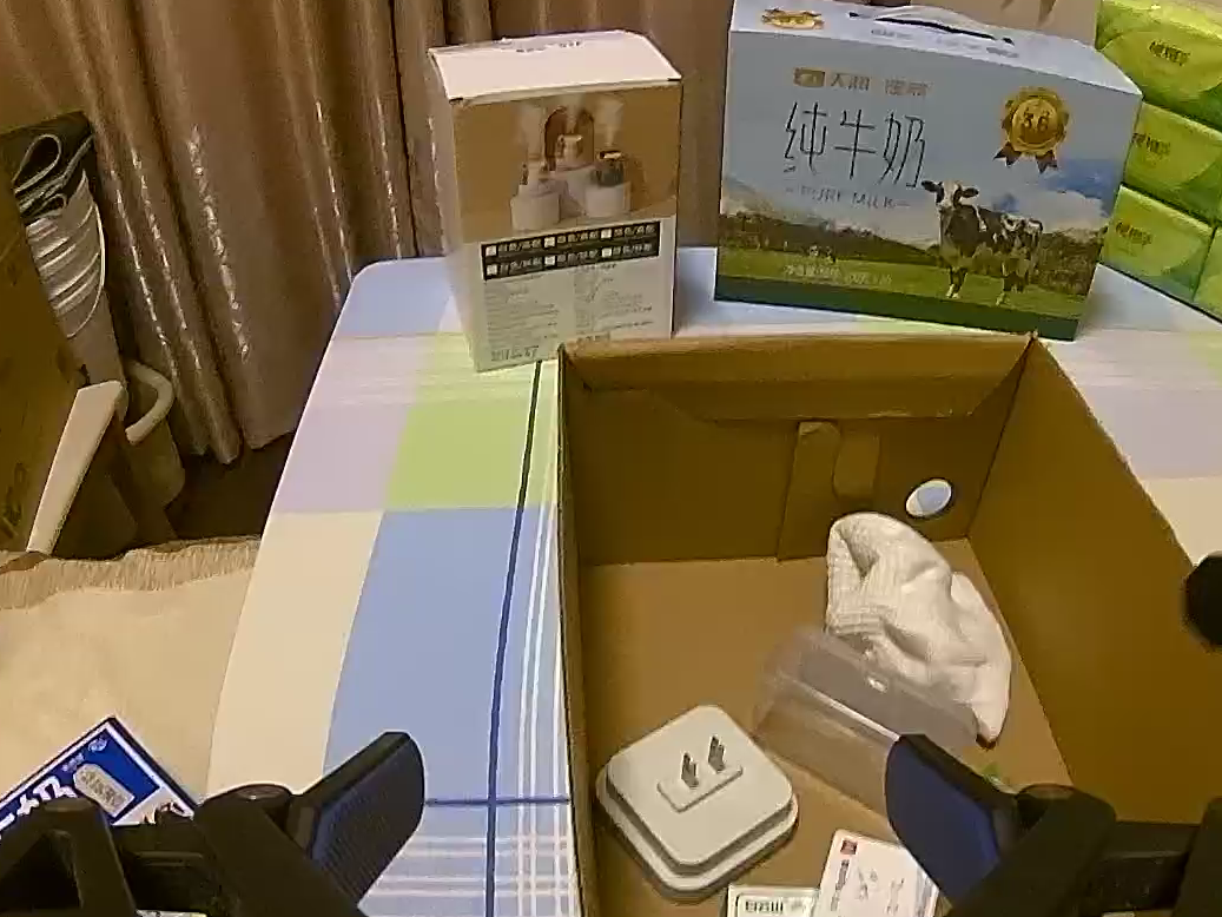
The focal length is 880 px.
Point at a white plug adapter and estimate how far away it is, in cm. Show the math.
Pixel: (695, 820)
Opposite edges: (651, 731), (748, 870)
Apparent size = √((748 − 651)² + (870 − 731)²) = 169 px
Physical size ≈ 6.5 cm
Depth = focal length × physical size ÷ apparent size = 880 × 6.5 ÷ 169 = 33.8 cm
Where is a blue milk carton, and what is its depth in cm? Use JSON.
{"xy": [922, 167], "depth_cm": 51.8}
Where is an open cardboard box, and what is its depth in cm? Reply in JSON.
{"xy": [1127, 492], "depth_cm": 30.0}
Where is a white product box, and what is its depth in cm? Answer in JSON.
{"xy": [560, 196], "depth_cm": 47.5}
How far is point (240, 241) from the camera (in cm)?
135.0
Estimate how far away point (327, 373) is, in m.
0.545
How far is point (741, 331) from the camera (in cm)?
58.4
